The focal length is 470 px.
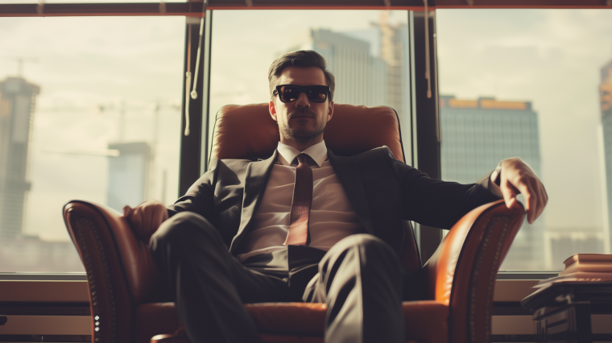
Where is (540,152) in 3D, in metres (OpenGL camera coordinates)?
(1.15, 0.09, -2.29)

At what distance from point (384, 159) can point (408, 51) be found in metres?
0.95

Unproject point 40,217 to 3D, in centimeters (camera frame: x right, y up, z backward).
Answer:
(-129, -23, -228)

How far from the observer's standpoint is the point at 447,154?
2317 mm

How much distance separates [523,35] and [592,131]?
1.92 feet

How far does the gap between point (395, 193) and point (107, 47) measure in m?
1.75

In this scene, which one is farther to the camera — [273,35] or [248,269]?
[273,35]

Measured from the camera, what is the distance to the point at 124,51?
2437 mm

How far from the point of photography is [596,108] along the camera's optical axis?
2298mm

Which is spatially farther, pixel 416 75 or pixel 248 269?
pixel 416 75

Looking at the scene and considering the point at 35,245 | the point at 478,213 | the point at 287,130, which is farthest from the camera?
the point at 35,245

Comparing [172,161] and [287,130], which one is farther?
[172,161]

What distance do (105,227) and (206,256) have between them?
326 mm

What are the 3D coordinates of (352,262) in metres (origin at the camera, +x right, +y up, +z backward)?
(0.09, -0.18, -0.93)

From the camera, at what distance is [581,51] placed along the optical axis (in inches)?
92.6

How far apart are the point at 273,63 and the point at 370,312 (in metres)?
1.25

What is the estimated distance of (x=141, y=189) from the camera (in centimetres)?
233

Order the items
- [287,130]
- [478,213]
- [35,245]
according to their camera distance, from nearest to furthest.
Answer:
1. [478,213]
2. [287,130]
3. [35,245]

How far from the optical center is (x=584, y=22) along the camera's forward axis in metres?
2.39

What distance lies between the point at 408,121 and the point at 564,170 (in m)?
0.77

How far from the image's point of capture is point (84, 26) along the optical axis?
2.47 meters

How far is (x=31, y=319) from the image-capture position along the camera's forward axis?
1.99 m

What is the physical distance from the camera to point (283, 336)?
3.31ft
